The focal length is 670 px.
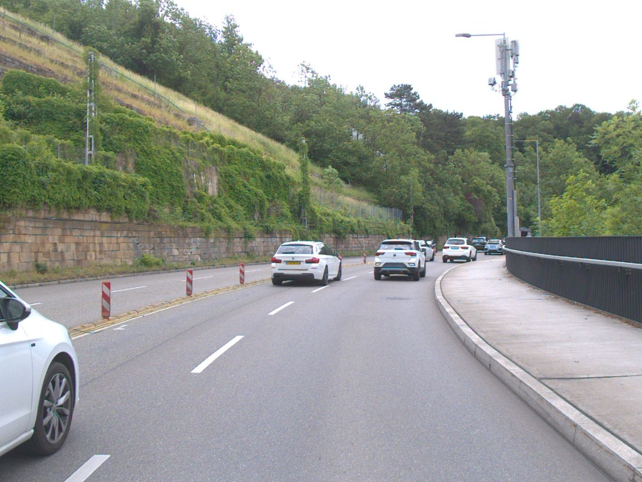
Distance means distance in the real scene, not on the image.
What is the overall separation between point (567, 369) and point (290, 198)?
158 ft

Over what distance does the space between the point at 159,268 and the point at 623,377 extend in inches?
1011

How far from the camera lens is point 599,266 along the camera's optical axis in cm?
1207

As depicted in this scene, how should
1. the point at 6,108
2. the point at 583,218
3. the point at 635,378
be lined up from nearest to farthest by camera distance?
1. the point at 635,378
2. the point at 583,218
3. the point at 6,108

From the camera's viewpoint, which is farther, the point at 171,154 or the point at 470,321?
the point at 171,154

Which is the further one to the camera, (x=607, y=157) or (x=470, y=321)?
(x=607, y=157)

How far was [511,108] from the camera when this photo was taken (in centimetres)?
2909

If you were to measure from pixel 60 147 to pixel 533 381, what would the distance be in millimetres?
24411

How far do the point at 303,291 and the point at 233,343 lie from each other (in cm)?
982

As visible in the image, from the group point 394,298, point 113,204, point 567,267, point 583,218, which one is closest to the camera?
point 567,267

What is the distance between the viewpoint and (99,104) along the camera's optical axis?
27.7 metres

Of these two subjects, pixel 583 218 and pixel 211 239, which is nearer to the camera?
pixel 583 218

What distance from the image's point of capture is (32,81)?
3187 cm

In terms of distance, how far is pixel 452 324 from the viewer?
1229 cm

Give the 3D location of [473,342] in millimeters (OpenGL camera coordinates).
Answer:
(2206, -1392, -9611)

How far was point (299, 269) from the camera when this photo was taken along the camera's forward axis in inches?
842

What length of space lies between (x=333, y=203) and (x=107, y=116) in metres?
31.7

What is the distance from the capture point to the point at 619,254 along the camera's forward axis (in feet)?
36.7

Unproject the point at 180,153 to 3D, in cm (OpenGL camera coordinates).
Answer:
(-795, 474, -3790)

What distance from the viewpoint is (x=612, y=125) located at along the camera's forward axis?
48.4ft

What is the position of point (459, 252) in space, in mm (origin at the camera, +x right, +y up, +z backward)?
(9189, -733, -44065)

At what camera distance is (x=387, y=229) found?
72.0m

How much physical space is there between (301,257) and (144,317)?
888 centimetres
